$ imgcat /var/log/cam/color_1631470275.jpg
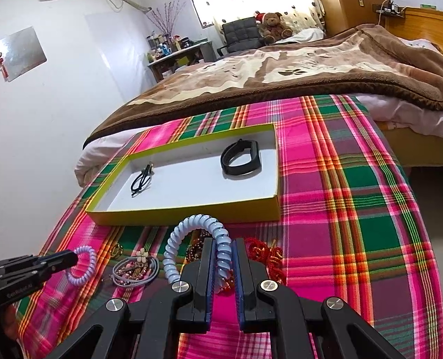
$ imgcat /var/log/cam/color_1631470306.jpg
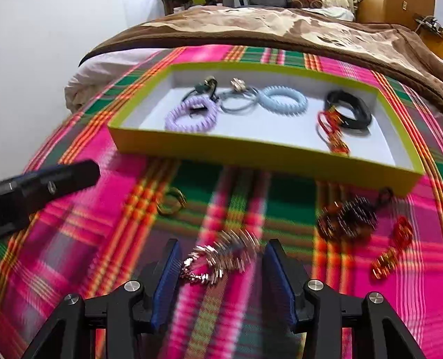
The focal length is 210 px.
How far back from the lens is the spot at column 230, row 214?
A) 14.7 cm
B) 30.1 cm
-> A
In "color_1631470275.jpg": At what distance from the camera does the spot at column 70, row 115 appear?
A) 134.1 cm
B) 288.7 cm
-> A
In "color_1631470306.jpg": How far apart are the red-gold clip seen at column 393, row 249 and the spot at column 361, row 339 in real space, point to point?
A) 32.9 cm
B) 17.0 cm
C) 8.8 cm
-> C
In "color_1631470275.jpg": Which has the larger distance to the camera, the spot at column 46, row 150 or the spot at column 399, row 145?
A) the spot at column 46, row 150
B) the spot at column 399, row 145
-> A
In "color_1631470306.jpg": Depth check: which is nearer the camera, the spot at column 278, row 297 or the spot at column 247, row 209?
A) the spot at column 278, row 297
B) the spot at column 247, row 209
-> A
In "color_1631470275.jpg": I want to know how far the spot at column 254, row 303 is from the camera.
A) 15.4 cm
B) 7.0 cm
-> B
